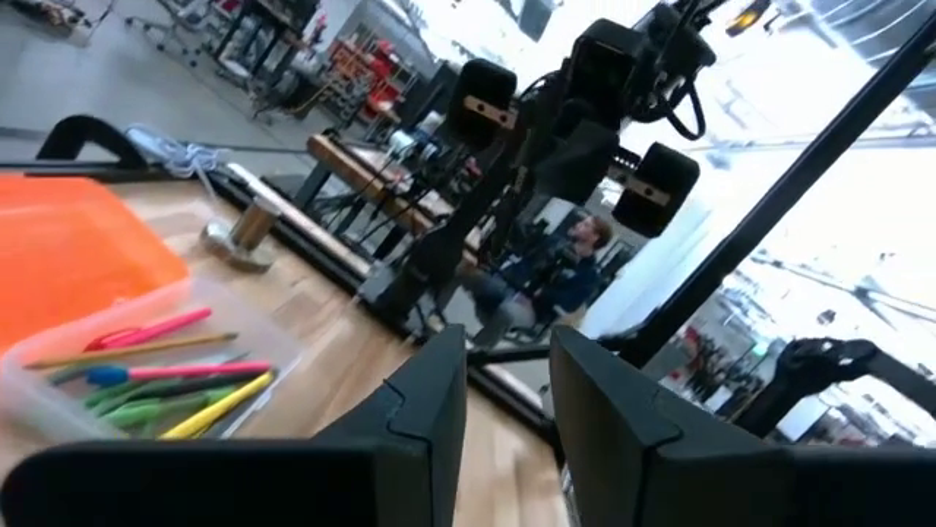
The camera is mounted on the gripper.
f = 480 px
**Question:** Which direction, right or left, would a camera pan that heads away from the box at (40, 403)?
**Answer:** Right

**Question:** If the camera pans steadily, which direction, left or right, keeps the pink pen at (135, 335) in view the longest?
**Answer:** Left

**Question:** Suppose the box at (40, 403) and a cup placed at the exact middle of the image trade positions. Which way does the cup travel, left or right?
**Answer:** Left

